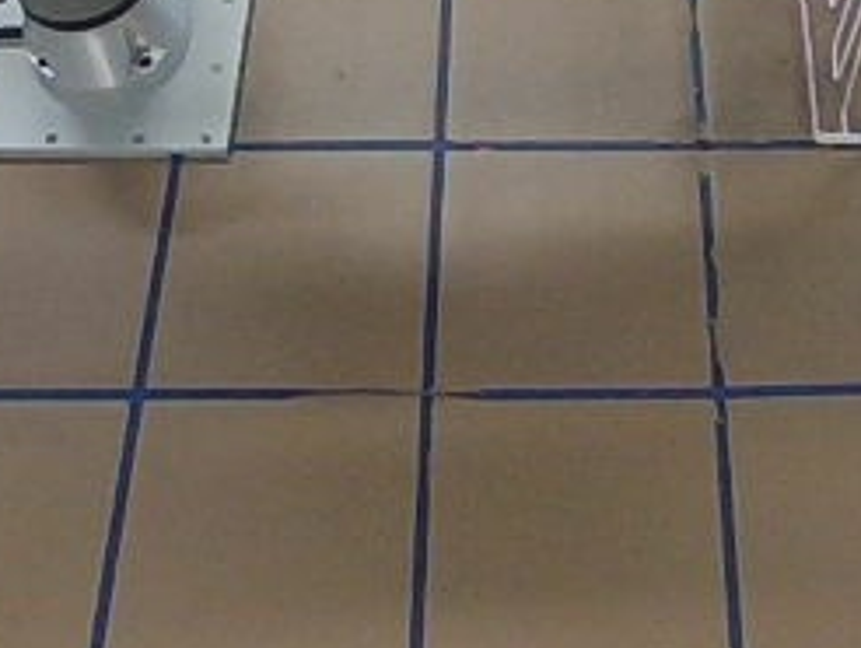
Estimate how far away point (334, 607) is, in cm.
97.9
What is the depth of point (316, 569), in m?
0.993
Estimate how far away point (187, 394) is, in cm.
106.4
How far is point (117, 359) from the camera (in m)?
1.082
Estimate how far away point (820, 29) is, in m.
1.237
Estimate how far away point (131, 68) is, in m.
1.176
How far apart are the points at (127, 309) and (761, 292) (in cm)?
54.2
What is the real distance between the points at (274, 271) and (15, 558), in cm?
30.2
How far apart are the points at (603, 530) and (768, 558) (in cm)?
12.8
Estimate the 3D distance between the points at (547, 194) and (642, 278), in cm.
11.7
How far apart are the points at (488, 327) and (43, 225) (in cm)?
41.0
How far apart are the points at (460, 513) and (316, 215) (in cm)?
30.2
